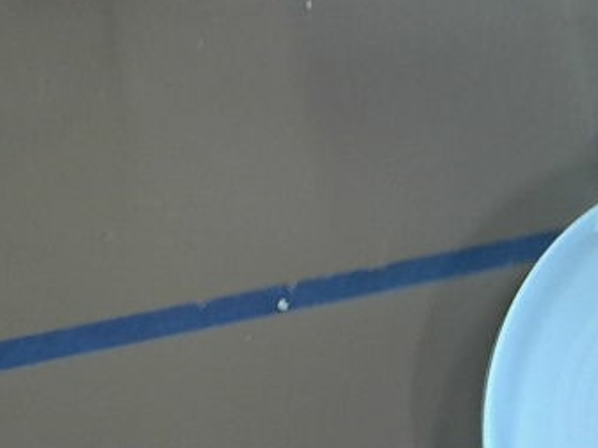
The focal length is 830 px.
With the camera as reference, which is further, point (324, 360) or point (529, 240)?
point (529, 240)

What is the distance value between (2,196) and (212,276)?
78 mm

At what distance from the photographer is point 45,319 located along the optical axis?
0.277 meters

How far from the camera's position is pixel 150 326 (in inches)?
11.19

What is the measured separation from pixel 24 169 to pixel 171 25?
0.074 m

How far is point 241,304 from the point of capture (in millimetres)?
292

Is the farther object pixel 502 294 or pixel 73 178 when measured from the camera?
pixel 502 294

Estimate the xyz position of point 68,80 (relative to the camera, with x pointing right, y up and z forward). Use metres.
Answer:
(-0.081, 0.050, 0.285)

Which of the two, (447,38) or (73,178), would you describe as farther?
(447,38)

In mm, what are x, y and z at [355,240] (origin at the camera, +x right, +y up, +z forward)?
(20, -6, 304)

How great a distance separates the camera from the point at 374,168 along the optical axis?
307 mm

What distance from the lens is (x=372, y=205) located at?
30.6 centimetres

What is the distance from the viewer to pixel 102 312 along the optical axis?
281 mm

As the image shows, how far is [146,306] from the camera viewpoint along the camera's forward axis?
0.285 meters

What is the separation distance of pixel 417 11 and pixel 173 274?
135mm

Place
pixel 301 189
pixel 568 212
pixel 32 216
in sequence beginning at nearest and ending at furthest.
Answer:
pixel 32 216
pixel 301 189
pixel 568 212

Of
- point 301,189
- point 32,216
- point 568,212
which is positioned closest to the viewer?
point 32,216

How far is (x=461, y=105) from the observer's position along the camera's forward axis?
317mm

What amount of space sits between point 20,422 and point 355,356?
0.118 m

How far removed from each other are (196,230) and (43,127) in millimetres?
65

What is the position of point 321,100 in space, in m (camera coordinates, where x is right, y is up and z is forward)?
(0.008, 0.046, 0.305)

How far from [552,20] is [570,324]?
117 mm

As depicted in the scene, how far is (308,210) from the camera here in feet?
0.986
